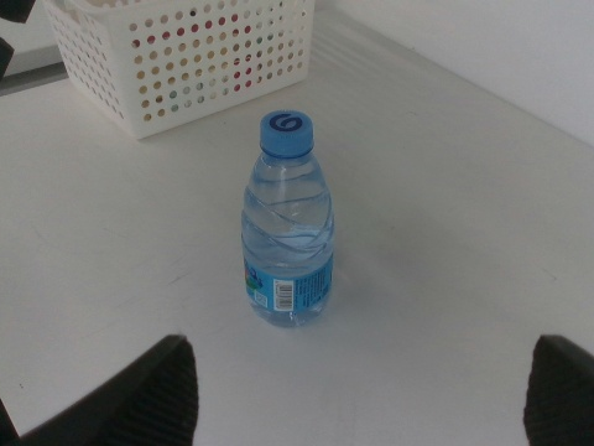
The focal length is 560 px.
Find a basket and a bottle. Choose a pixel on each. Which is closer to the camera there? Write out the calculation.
Basket: at (182, 56), depth ≈ 55.1 cm
Bottle: at (290, 223), depth ≈ 34.9 cm
Depths: 34.9 < 55.1
Answer: bottle
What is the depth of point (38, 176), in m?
0.528
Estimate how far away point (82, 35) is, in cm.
52.3
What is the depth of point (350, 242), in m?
0.490
